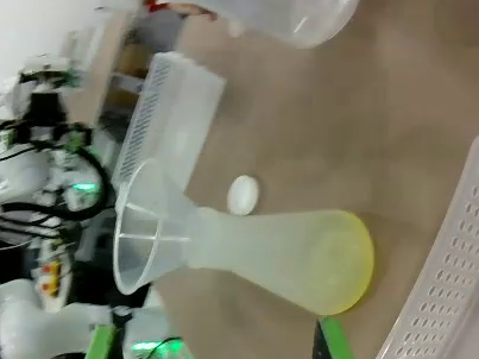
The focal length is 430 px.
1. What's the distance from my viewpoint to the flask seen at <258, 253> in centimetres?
About 33.2 cm
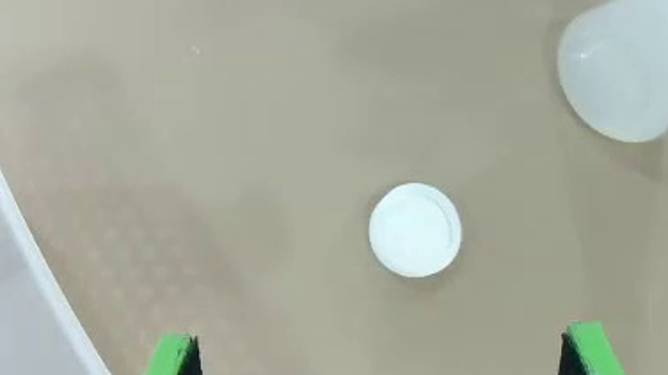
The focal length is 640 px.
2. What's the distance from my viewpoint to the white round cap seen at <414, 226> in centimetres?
About 36.4 cm
